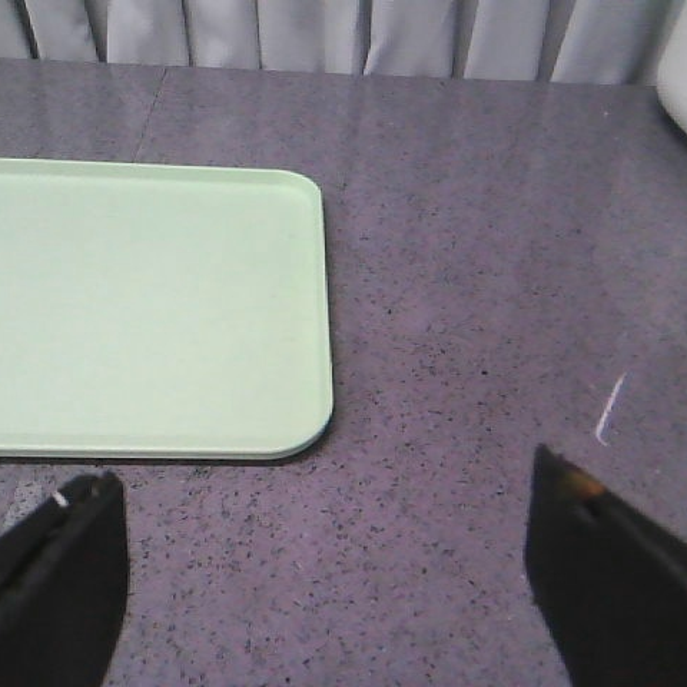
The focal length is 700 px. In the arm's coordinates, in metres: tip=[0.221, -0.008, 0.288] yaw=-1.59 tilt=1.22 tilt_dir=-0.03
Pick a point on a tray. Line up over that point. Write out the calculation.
Tray: pixel (53, 308)
Going straight down, the gripper lands: below the picture
Error right in the picture ≈ -0.150 m
Error up in the picture ≈ 0.253 m
Picture right, in the arm's axes = (cos(yaw), sin(yaw)) = (cos(-1.59), sin(-1.59)) = (-0.019, -1.000)
Picture up, in the arm's axes = (-sin(yaw), cos(yaw)) = (1.000, -0.019)
Move = error right × picture right + error up × picture up = -0.150 × (-0.019, -1.000) + 0.253 × (1.000, -0.019) = (0.256, 0.145) m
Goal = tip + move = (0.221, -0.008) + (0.256, 0.145) = (0.477, 0.137) m
Distance to move = √(0.256² + 0.145²) = 0.294 m
Lined up before the move (within 0.02 m)? 0.294 ≥ 0.02, so no
